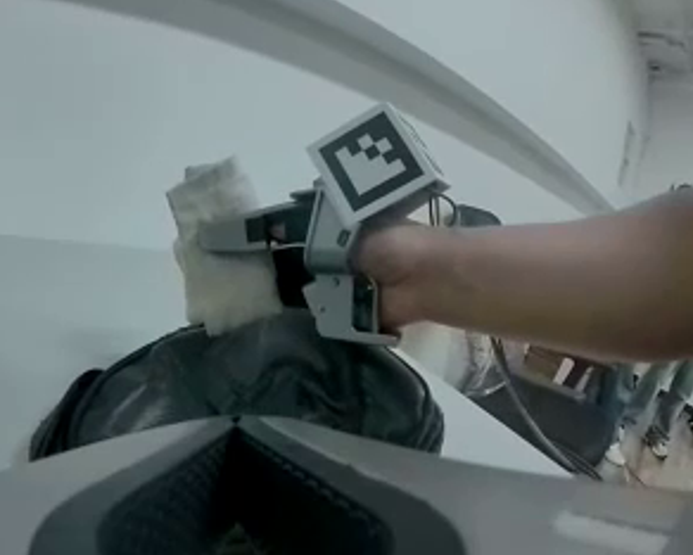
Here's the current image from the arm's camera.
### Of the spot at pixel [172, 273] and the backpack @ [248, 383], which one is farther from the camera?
spot at pixel [172, 273]

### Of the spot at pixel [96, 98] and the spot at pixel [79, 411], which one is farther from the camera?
spot at pixel [96, 98]

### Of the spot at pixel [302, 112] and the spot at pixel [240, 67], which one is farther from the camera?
spot at pixel [302, 112]

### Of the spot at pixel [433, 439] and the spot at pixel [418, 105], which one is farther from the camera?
spot at pixel [418, 105]

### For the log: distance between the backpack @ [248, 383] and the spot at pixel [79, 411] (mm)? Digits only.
153

